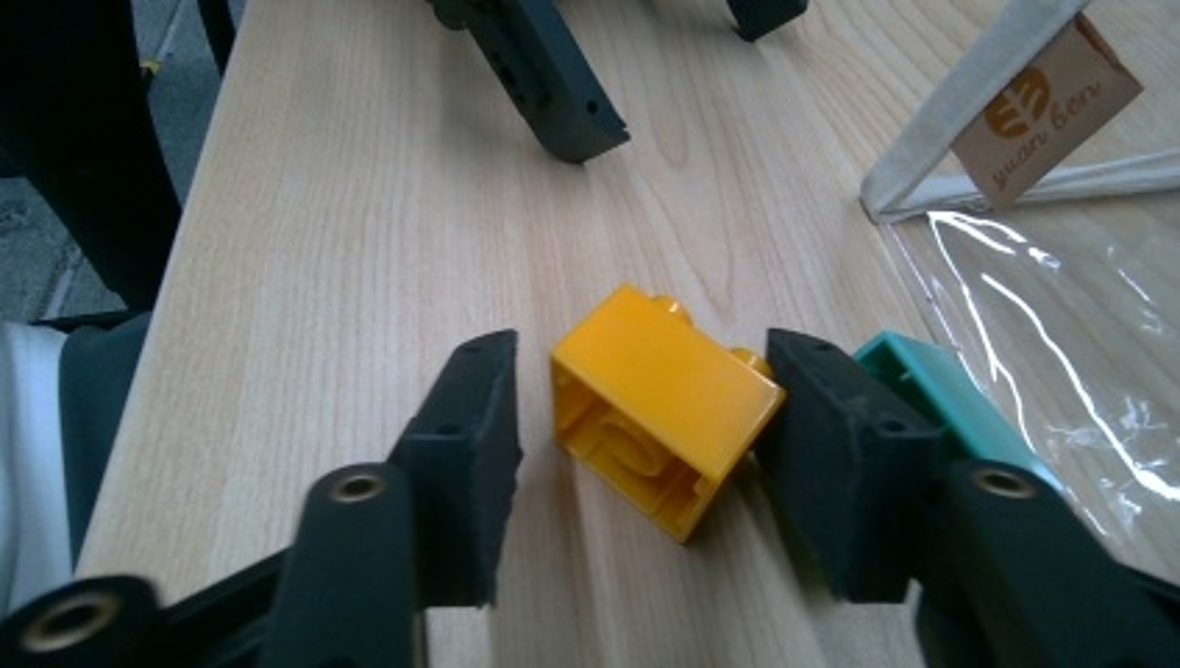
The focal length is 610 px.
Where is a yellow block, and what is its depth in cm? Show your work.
Location: (666, 407)
Edges: (560, 340), (738, 464)
Apparent span = √((738 − 560)² + (464 − 340)²) = 217 px
Physical span ≈ 2.9 cm
Depth = focal length × physical span / apparent span = 610 × 2.9 / 217 = 8.2 cm
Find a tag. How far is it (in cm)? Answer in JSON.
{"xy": [1050, 93], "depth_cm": 10.7}
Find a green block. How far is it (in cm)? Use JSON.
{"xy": [925, 388], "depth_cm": 9.4}
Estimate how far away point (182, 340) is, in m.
0.129
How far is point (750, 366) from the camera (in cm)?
8.8
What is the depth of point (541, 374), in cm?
12.7
